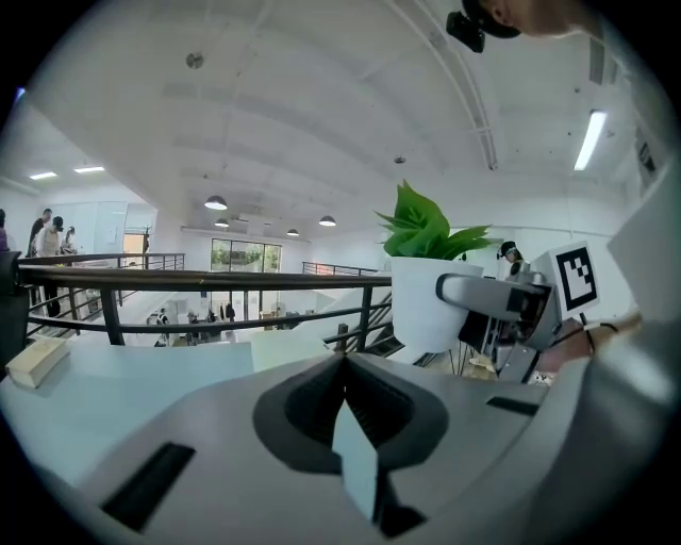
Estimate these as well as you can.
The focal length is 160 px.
If I drew a straight line from the point at (x=321, y=172) to the point at (x=301, y=297), how long would it be, in meters? Number only. Answer: 5.31
What depth would a depth sensor at the camera report for the point at (x=310, y=240), in meters? Number only. Answer: 7.23
is the point at (x=339, y=215) nearer to camera compared to the plant seen at (x=431, y=265)
Return a boolean. Answer: false
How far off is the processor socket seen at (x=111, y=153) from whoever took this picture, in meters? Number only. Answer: not in view
